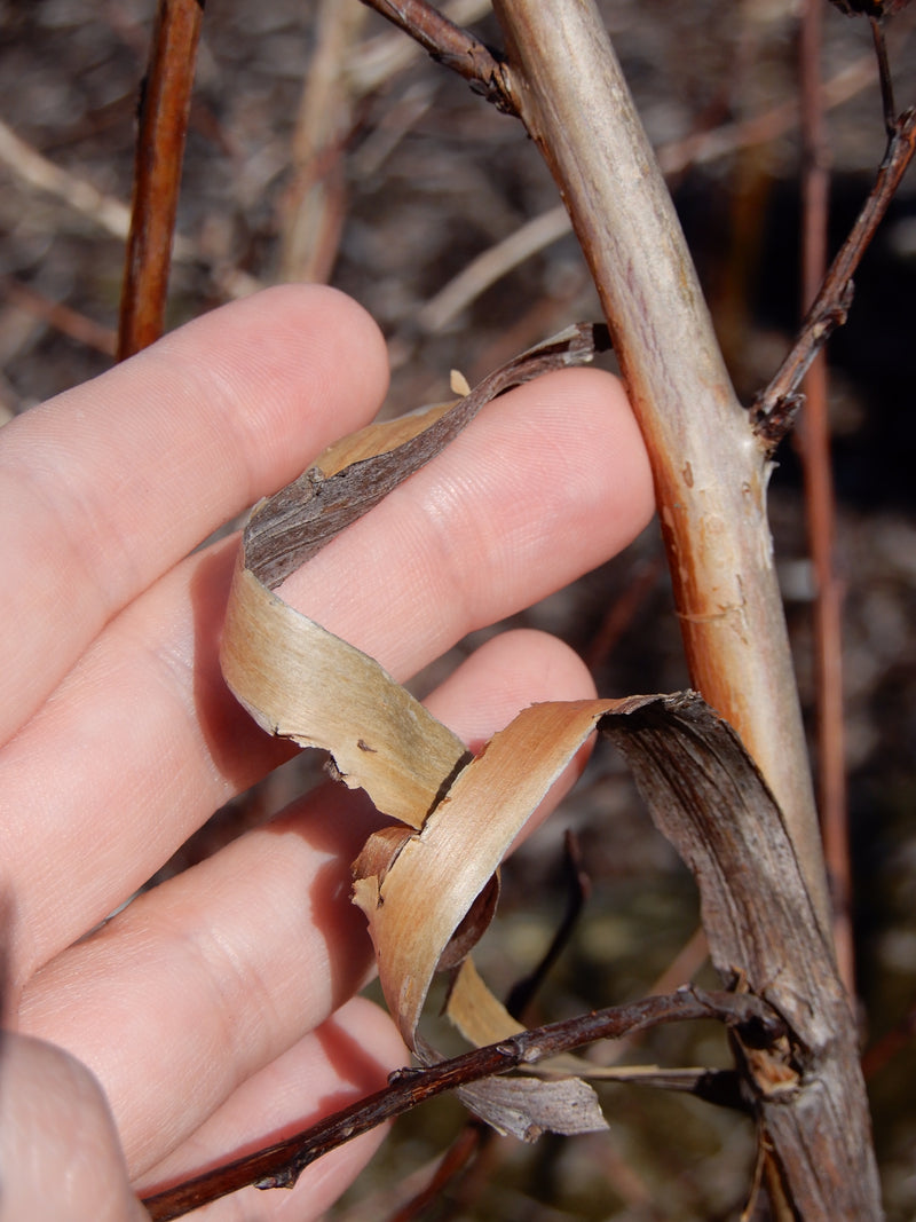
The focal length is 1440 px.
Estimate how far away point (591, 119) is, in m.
0.142
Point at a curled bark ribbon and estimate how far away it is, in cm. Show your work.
Position in the image: (428, 758)
Edge pixels: (344, 440), (569, 1130)
Apparent span = sqrt((569 - 344)^2 + (1130 - 440)^2) = 726 px
Real span ≈ 7.3 cm
Depth = focal length * real span / apparent span = 1440 * 7.3 / 726 = 14.5 cm
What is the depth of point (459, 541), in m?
0.174
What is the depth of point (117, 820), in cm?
16.8
